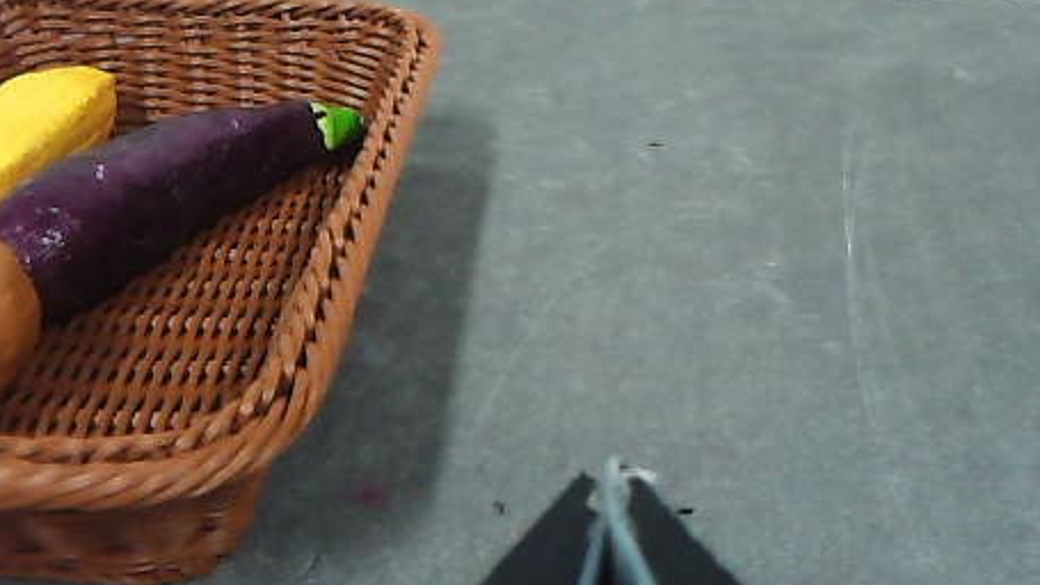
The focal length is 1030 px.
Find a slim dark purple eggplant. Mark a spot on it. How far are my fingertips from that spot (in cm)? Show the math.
Where the fingertips would meet: pixel (618, 494), depth ~ 13.4 cm
Slim dark purple eggplant: pixel (110, 209), depth ~ 31.0 cm
Forward = object depth - fingertip depth = 31.0 - 13.4 = 17.6 cm
Right of the fingertips ~ -15.2 cm
Down from the fingertips ~ -5.2 cm
Distance = sqrt(forward**2 + right**2 + down**2) = sqrt(17.6**2 + (-15.2)**2 + (-5.2)**2) = 23.8 cm
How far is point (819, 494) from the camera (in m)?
0.301
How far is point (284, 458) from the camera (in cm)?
29.5
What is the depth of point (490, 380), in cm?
33.2
